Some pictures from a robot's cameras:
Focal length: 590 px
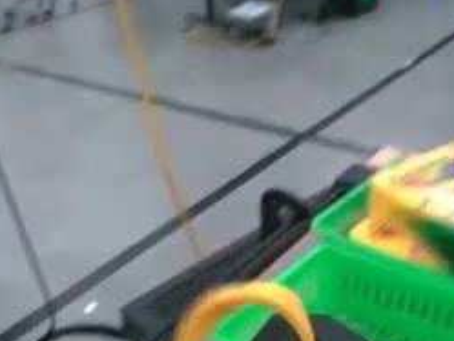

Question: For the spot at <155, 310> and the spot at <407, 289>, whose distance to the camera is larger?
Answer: The farther one is the spot at <155, 310>.

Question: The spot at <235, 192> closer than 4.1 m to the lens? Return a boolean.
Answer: true

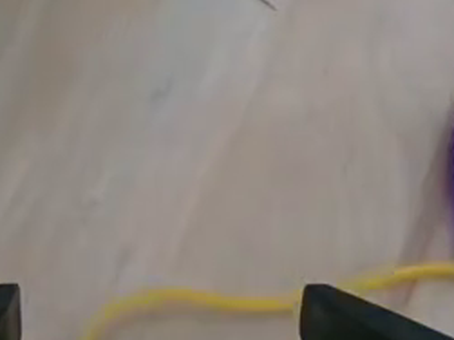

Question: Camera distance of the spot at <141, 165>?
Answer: Its depth is about 0.16 m.

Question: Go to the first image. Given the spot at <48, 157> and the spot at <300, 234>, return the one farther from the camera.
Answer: That would be the spot at <48, 157>.

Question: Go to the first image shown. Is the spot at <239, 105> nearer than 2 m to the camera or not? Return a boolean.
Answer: false

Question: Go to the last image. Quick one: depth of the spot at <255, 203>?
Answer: 0.15 m.

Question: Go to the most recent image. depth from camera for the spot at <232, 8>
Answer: I'd say 0.18 m.

